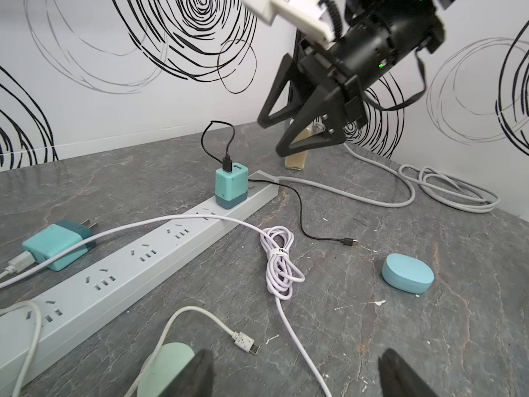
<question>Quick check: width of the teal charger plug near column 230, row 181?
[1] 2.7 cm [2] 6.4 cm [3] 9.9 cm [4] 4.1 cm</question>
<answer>[4]</answer>
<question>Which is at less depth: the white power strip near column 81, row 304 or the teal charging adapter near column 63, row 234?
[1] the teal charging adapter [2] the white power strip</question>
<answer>[2]</answer>
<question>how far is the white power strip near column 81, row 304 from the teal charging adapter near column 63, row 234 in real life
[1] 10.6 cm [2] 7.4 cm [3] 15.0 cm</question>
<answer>[1]</answer>
